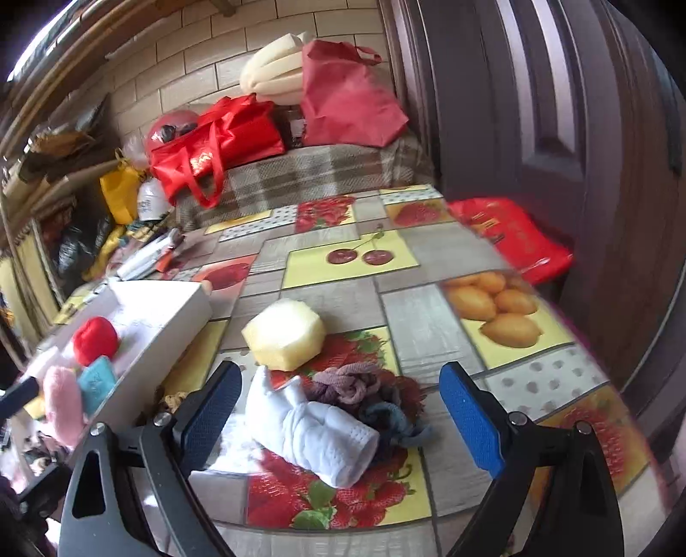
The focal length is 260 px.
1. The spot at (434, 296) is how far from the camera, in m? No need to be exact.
Approximately 0.24 m.
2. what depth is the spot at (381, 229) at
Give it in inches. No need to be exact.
About 16 in from the camera.
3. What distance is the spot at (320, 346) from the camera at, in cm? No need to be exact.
I'd estimate 20 cm.
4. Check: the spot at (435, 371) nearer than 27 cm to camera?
Yes
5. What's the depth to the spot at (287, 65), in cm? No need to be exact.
52 cm or so.
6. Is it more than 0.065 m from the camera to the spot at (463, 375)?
Yes
